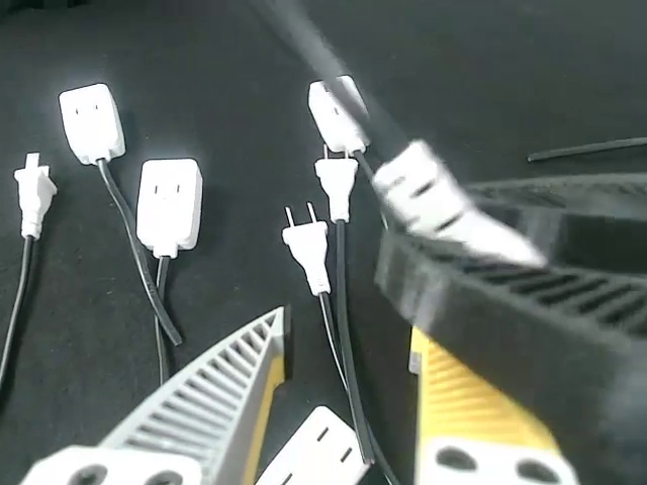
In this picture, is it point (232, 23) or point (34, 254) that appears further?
point (232, 23)

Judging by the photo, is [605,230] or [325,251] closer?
[605,230]

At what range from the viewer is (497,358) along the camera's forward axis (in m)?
0.079

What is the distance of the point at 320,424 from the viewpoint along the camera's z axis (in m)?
0.195

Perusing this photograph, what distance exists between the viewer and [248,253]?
25.3cm

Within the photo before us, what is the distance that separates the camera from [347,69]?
1.109 ft

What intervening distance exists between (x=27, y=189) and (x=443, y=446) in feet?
0.861

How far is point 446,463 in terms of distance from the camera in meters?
0.076

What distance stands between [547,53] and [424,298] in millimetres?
341

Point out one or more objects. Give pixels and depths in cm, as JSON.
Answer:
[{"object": "white outlet socket", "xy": [315, 451], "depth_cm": 18.8}]

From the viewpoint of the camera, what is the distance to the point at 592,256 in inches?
4.25

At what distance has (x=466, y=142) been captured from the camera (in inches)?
11.85

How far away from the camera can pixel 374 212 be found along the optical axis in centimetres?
27.0

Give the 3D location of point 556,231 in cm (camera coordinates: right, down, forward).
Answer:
(5.8, -0.1, 11.0)

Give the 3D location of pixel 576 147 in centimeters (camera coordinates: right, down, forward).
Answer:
(17.1, -5.8, 30.0)

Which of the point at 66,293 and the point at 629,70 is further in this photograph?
the point at 629,70

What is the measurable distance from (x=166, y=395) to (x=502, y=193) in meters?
0.094

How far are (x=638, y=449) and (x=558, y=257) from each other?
55mm
